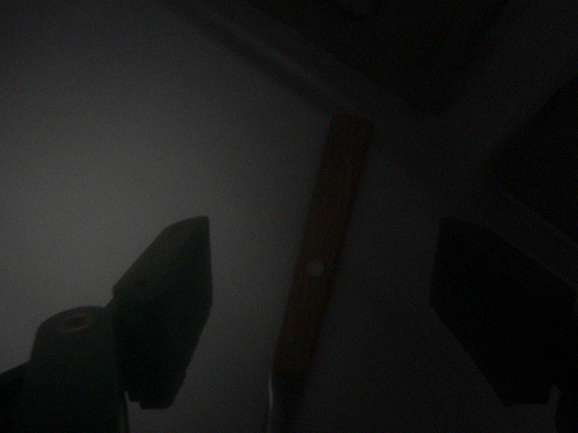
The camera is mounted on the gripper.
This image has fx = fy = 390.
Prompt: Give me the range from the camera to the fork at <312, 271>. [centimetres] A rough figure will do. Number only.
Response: 14

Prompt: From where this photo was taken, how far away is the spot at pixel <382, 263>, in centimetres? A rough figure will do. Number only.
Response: 15

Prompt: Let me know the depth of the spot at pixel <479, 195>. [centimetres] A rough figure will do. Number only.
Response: 15

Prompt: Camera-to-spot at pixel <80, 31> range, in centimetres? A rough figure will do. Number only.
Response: 19

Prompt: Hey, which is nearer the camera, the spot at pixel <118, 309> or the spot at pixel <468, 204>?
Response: spot at pixel <118, 309>

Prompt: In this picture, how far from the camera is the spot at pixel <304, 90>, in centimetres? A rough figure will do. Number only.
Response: 17

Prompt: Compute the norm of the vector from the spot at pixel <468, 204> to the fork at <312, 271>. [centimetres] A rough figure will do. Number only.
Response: 7

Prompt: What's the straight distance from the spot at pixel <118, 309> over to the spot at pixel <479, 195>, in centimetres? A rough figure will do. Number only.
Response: 13

